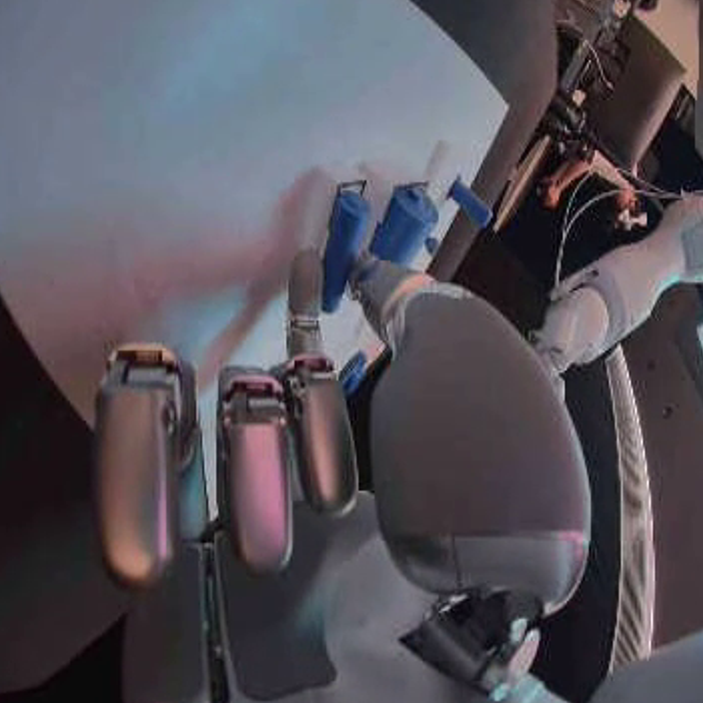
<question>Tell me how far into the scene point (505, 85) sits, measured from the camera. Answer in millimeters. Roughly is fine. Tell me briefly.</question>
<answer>Somewhere near 186 mm.</answer>
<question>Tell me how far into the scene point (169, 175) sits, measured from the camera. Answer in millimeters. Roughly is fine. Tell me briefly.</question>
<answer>Somewhere near 59 mm.</answer>
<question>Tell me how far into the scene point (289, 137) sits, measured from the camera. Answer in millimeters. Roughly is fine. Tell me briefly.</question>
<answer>Somewhere near 82 mm.</answer>
